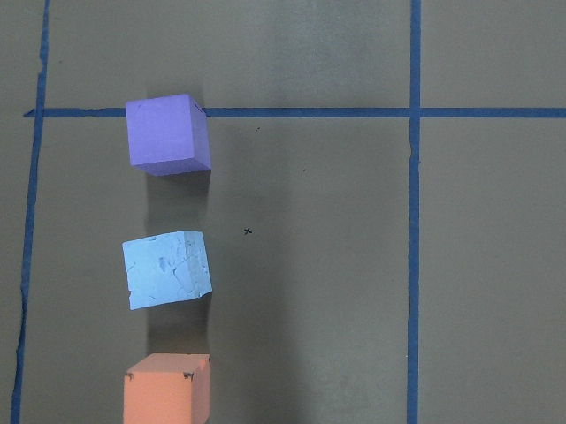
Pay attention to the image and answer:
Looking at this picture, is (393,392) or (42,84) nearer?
(393,392)

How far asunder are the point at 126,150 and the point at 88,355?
21.6 centimetres

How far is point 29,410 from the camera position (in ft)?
1.377

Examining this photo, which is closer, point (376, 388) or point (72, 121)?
point (376, 388)

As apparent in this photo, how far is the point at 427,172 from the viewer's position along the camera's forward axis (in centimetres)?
40.8

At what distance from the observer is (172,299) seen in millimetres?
359

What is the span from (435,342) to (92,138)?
40.9 cm

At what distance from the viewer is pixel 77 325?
1.387ft

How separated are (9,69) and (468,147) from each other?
499 mm

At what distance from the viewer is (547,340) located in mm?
388

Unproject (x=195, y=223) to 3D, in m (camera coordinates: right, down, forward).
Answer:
(-0.091, 0.013, 0.422)

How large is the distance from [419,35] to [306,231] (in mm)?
233

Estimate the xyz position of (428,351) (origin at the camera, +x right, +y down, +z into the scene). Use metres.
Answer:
(0.139, 0.136, 0.395)

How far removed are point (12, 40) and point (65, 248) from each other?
24.2 centimetres

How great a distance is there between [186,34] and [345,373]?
38.8 centimetres

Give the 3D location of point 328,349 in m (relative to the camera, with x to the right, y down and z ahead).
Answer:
(0.044, 0.137, 0.402)

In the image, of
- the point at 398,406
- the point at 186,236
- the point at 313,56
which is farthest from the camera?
the point at 313,56

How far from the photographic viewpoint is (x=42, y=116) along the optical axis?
1.455ft

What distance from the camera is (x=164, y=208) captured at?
16.76 inches

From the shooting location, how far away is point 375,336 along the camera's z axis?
0.400 m

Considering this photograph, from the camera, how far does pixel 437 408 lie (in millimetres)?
391

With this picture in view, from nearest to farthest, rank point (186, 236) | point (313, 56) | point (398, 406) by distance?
1. point (186, 236)
2. point (398, 406)
3. point (313, 56)

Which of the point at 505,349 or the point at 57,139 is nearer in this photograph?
the point at 505,349
